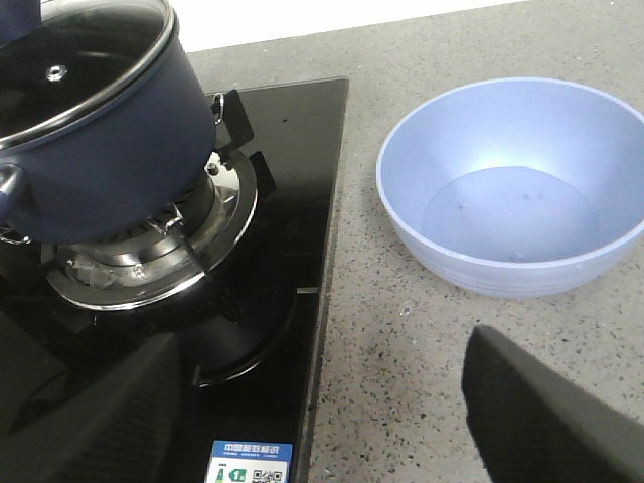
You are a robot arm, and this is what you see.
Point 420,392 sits 27.3 cm from the camera.
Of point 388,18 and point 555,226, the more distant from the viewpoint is point 388,18.
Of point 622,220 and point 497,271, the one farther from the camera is point 622,220.
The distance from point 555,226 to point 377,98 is 21.7 cm.
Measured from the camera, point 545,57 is 44.6 cm away.
